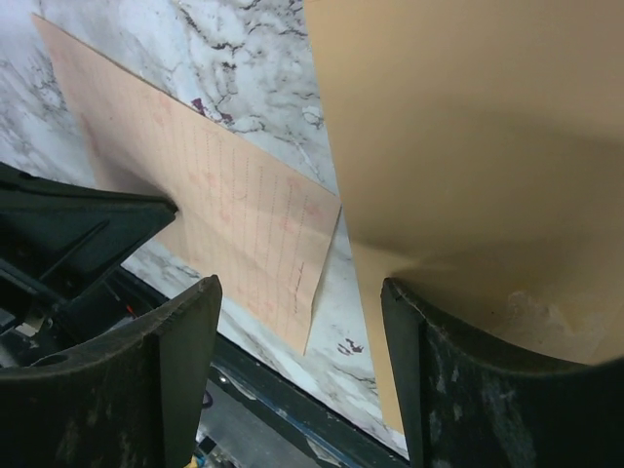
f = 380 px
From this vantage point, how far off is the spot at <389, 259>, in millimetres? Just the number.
143
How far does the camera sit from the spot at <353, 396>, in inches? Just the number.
9.3
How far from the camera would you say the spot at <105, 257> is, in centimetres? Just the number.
23.0
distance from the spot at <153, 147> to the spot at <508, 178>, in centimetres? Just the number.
18.2
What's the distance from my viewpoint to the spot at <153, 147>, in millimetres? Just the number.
211
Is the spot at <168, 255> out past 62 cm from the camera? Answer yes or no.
No
